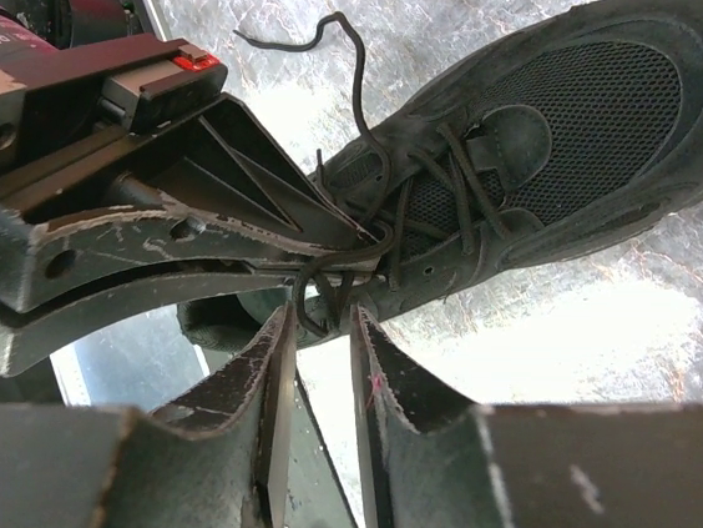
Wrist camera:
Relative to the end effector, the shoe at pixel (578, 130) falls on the right.
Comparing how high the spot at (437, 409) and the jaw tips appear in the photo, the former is lower.
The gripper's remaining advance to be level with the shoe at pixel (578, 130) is 5.4cm.
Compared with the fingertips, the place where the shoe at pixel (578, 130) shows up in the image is higher.
